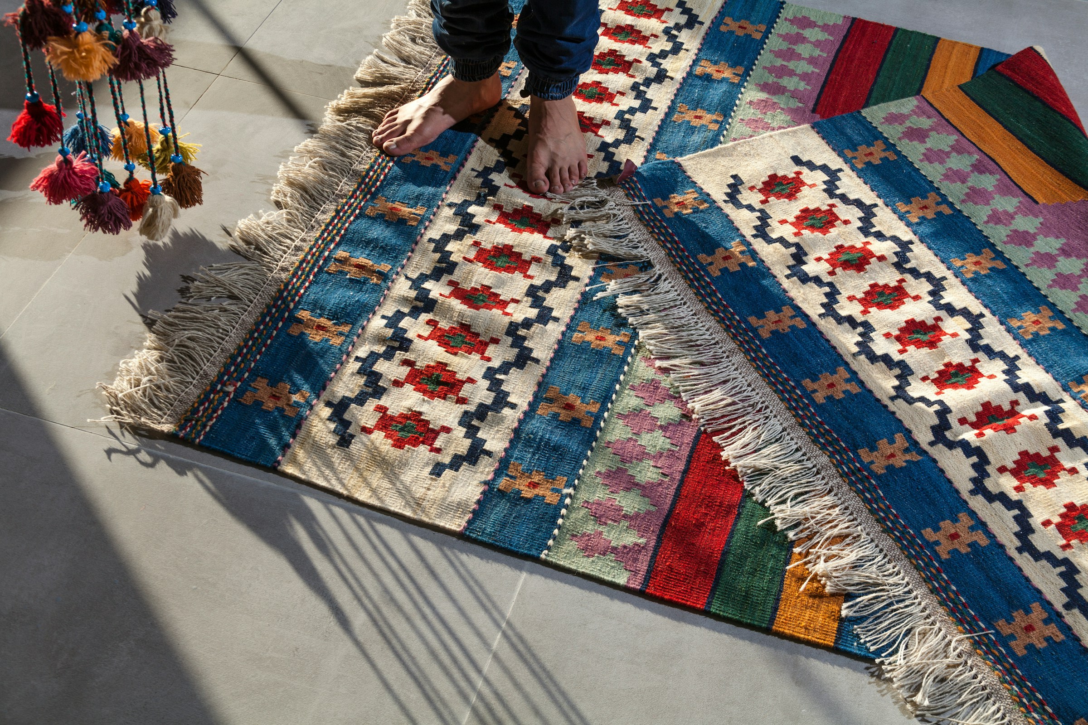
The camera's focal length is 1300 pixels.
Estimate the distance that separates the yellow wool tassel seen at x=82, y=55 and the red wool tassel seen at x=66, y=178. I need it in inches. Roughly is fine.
It comes to 8 in.

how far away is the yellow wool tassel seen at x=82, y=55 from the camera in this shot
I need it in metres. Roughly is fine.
The depth is 1.54 m.

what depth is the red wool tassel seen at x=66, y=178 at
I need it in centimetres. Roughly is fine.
Maybe 169 cm.

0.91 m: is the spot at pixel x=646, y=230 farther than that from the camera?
yes

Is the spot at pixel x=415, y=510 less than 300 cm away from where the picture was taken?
yes

